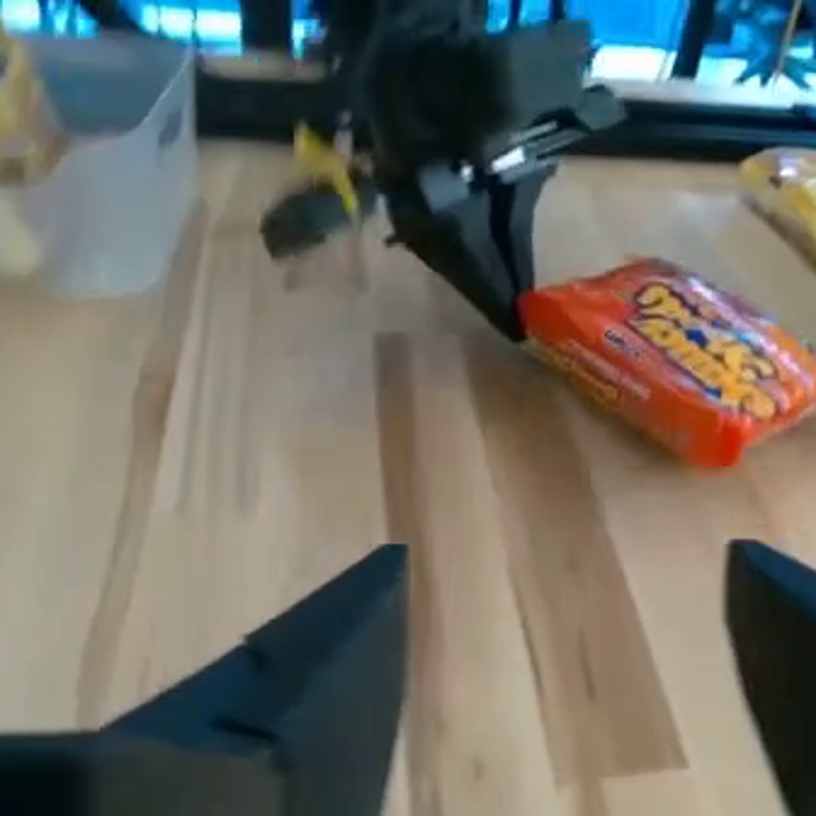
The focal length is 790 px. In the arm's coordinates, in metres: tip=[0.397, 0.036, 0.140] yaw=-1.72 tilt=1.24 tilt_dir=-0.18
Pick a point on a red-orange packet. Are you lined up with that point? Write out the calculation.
Red-orange packet: at (659, 343)
Spot straight below the gripper: below the picture
Error right in the picture ~ 0.065 m
Error up in the picture ~ 0.217 m
Picture right, in the arm's axes = (cos(yaw), sin(yaw)) = (cos(-1.72), sin(-1.72)) = (-0.149, -0.989)
Picture up, in the arm's axes = (-sin(yaw), cos(yaw)) = (0.989, -0.149)
Move = error right * picture right + error up * picture up = 0.065 * (-0.149, -0.989) + 0.217 * (0.989, -0.149) = (0.205, -0.097) m
Target = tip + move = (0.397, 0.036) + (0.205, -0.097) = (0.602, -0.061) m
Distance to move = sqrt(0.205**2 + (-0.097)**2) = 0.227 m
Lined up (within 0.02 m)? 0.227 >= 0.02, so no
